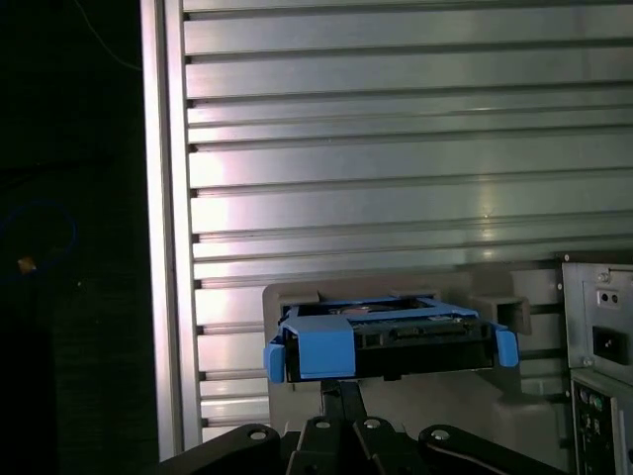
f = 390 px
Question: Looking at this photo, what's the depth of the spot at column 117, row 94, in millimetres? Tell me briefly.
Answer: Close to 1133mm.

Question: How far away does the spot at column 256, row 22 sit from the point where this was shot, in millimetres? Answer in a sentence.
Answer: Its depth is about 347mm.

Question: Need depth of the spot at column 301, row 137 from the camera. (Unit: millimetres) Answer in a sentence.
Answer: It's roughly 346mm from the lens.

Question: For this image, determine the depth of the spot at column 417, row 279. (Unit: millimetres) Answer in a sentence.
Answer: The camera is 342mm from the spot at column 417, row 279.

Question: I'm wondering how far the spot at column 28, row 188 is from the spot at column 164, row 69. (Unit: millimetres) Tell me briefly.
Answer: Around 1052mm, point to point.

Question: camera to the spot at column 164, row 69 distance pls
(Unit: millimetres) Tell me briefly.
Answer: Maybe 349mm.

